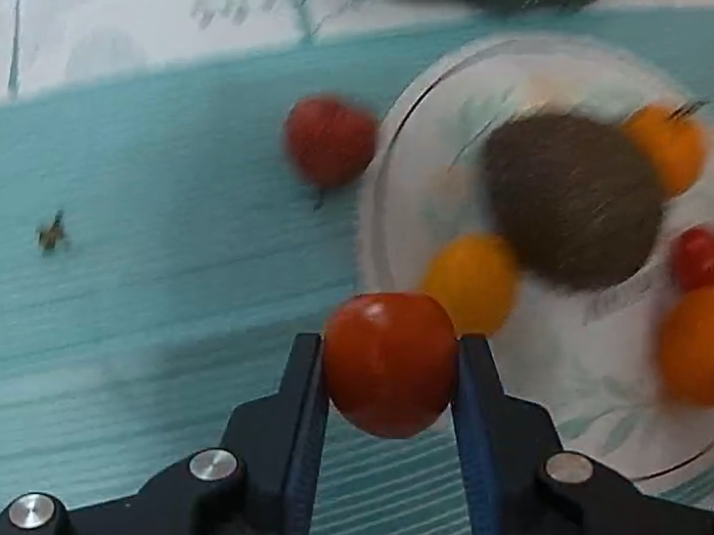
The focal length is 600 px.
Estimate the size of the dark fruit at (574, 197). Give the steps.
Real size ≈ 5.9 cm
Edge pixels: (553, 113), (597, 288)
Size in pixels = sqrt((597 - 553)^2 + (288 - 113)^2) = 180 px
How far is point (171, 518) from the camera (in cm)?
6.8
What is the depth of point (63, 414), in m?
0.169
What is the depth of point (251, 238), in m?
0.207
